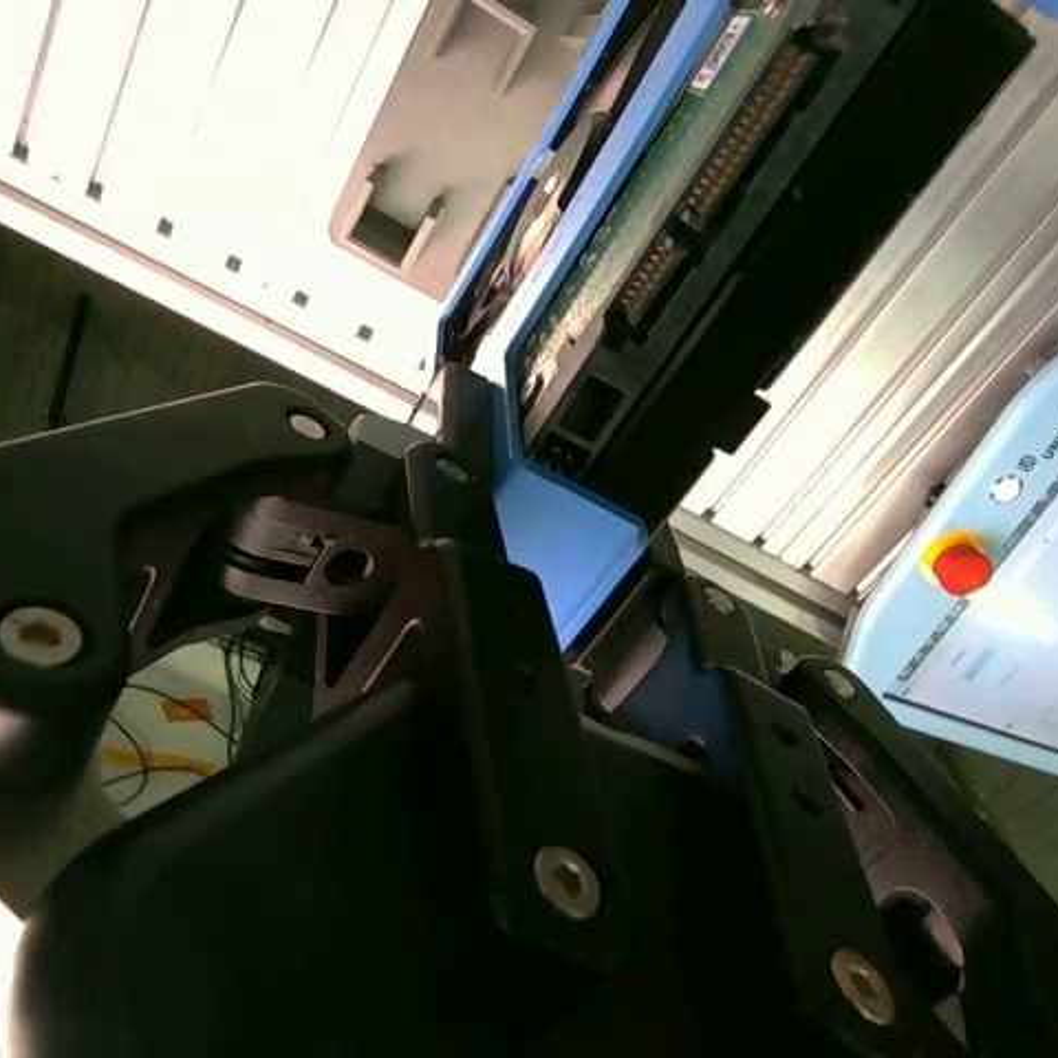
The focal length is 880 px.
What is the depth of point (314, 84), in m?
0.428
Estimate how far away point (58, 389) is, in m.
1.279
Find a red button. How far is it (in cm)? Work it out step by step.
Position in the image: (964, 567)
Opposite edges: (943, 588), (980, 551)
Apparent size = √((980 - 943)² + (588 - 551)²) = 52 px
True size ≈ 2.9 cm
Depth = focal length × true size / apparent size = 880 × 2.9 / 52 = 49.1 cm
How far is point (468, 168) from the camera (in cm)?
43.6
